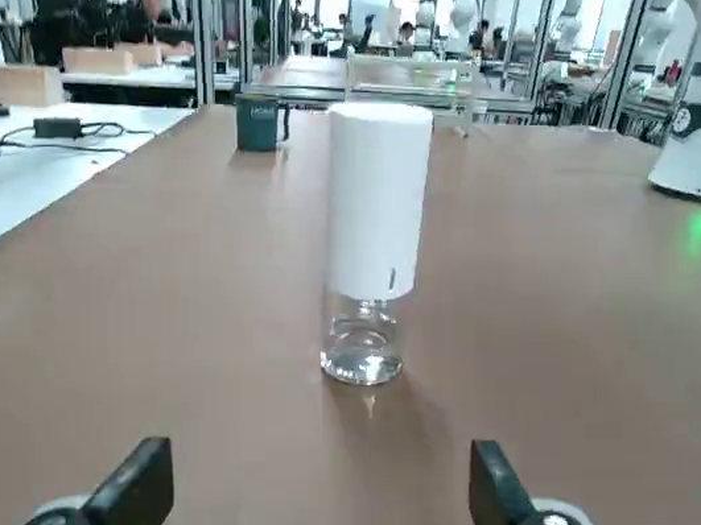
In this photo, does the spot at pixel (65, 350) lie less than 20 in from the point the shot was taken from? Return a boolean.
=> true
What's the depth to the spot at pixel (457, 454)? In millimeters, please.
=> About 297 mm.
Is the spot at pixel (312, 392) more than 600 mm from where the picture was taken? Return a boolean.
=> false
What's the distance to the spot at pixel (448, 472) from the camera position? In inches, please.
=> Estimated at 11.2 in.
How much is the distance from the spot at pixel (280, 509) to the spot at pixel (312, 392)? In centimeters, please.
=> Close to 9.6 cm.
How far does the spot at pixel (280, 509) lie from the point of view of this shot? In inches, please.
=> It's roughly 10.0 in from the lens.
